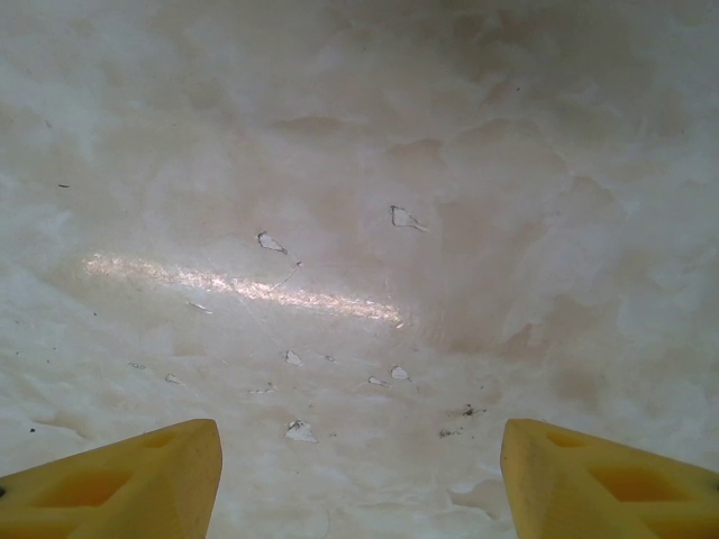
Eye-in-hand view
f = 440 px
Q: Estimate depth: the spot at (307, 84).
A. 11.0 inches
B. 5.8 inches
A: B. 5.8 inches
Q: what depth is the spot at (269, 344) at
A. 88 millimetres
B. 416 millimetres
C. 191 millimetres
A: C. 191 millimetres
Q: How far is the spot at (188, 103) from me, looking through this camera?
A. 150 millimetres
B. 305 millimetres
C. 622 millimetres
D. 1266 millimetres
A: A. 150 millimetres
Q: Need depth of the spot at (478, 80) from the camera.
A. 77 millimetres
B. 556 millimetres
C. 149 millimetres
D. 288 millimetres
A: C. 149 millimetres
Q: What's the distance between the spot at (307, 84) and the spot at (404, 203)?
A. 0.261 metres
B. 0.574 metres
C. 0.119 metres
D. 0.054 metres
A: D. 0.054 metres
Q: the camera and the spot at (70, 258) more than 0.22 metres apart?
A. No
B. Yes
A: A. No
